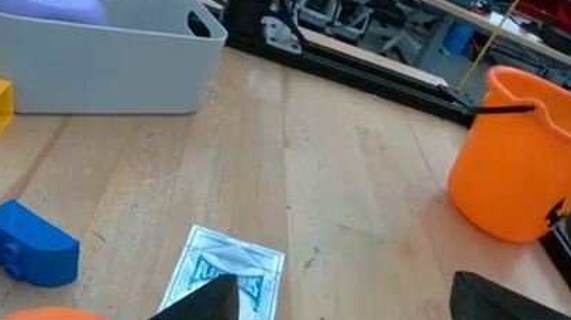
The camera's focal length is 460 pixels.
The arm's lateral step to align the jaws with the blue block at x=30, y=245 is 0.15 m to the left.
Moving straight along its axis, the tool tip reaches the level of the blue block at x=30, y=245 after 0.12 m.
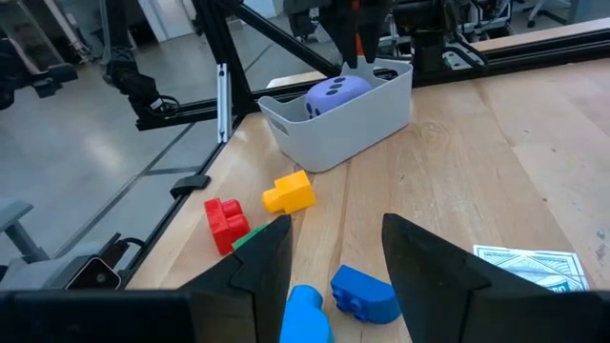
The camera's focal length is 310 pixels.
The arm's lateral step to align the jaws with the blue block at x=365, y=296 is 0.03 m to the right.
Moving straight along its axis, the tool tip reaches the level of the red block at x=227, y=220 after 0.20 m.
